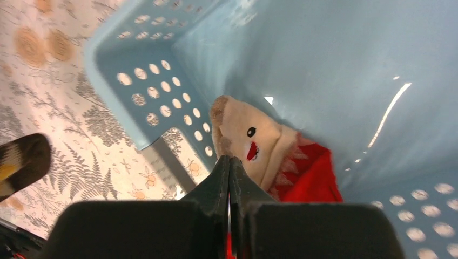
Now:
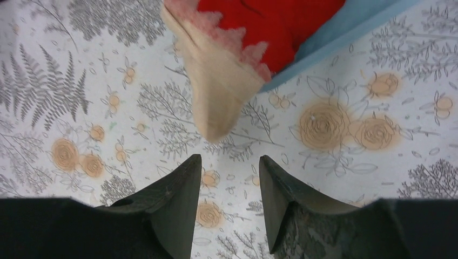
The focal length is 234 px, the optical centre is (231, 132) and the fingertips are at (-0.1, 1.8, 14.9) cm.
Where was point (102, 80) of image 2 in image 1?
[127, 179]
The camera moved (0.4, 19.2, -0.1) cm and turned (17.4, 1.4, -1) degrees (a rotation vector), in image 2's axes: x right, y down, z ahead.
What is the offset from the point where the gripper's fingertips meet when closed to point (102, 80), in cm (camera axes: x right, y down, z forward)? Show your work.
Same point in image 1: (127, 179)
Lens distortion: small
With the camera's turn undone = (127, 179) rotated by (-17.4, -1.4, 1) degrees = (106, 259)
Disparity in y = 259 − 80 = 179 px
Pixels from centre = 259 − 132 = 127 px
Depth = (focal length × move down − pixels from centre × move ahead) ÷ disparity = (234 × 19.2 − 127 × (-0.1)) ÷ 179 = (4492.8 − (-12.7)) ÷ 179 = 4505.5 ÷ 179 = 25.2 cm
Right of the camera = (x − centre x) × depth ÷ focal length = (102 − 231) × 25.2 ÷ 234 = -13.9 cm
Down from the camera = (y − centre y) × depth ÷ focal length = (80 − 132) × 25.2 ÷ 234 = -5.6 cm
Offset = (right, down, depth) − fingertips = (-13.9, -5.6, 25.2) − (-0.1, 1.8, 14.9) = (-13.8, -7.4, 10.3) cm
Is that point where the fingertips would close? no
